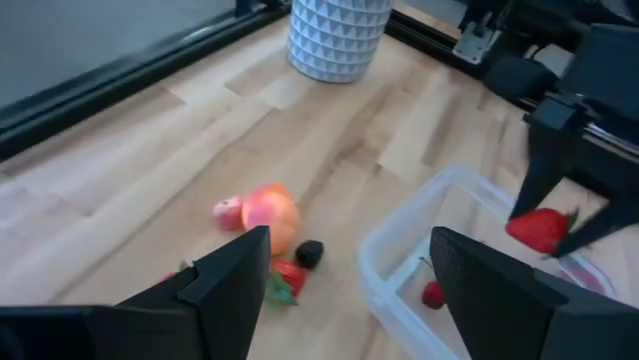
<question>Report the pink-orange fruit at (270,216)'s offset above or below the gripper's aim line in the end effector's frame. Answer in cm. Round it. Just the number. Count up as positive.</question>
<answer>-7</answer>
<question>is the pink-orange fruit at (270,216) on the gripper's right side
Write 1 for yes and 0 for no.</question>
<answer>0</answer>
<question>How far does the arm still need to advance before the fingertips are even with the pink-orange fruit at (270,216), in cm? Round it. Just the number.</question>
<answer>15</answer>
